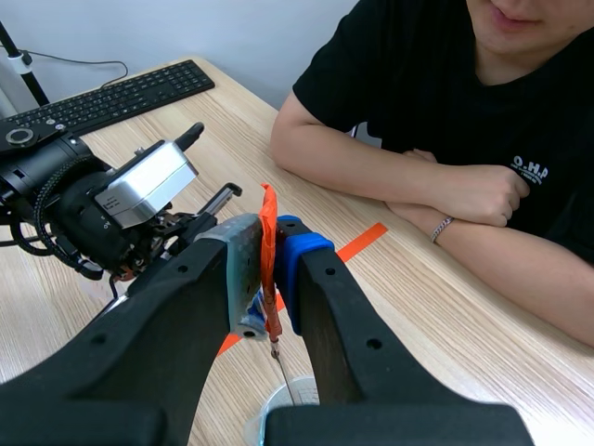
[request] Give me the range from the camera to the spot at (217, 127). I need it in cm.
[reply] 69.2
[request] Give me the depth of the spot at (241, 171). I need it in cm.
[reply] 61.4
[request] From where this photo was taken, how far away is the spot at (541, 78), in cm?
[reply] 40.0
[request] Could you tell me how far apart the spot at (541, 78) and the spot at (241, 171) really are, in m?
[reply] 0.433
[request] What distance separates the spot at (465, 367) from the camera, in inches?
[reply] 15.8
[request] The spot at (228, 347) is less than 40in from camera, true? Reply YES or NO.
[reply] YES
